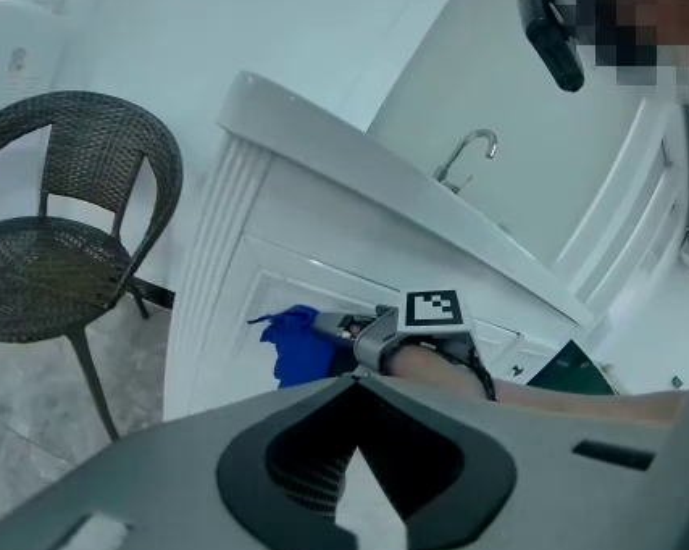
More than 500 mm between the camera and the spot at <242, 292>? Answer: nope
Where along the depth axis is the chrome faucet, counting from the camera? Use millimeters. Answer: ~662 mm
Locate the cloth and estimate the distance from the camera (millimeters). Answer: <300, 341>, 296 mm
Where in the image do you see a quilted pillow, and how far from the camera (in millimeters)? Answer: not in view
